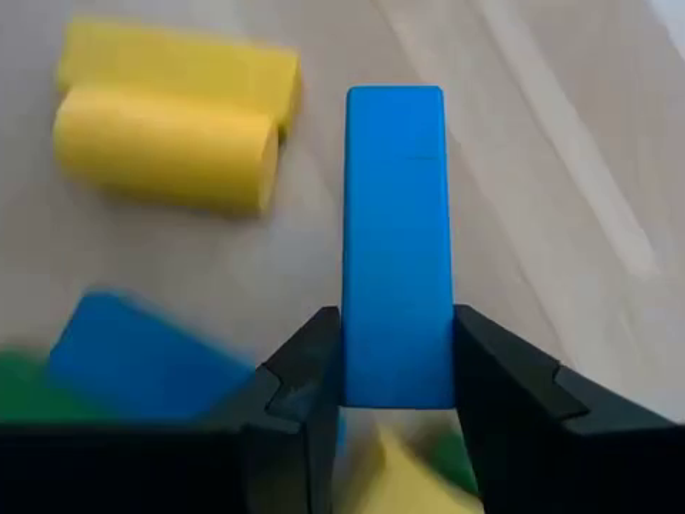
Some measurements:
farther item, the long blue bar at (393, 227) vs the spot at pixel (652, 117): the spot at pixel (652, 117)
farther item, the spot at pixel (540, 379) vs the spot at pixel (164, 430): the spot at pixel (540, 379)
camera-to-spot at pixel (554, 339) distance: 16.1 cm
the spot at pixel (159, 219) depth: 16.1 cm
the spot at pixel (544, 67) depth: 17.2 cm
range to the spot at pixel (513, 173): 16.7 cm
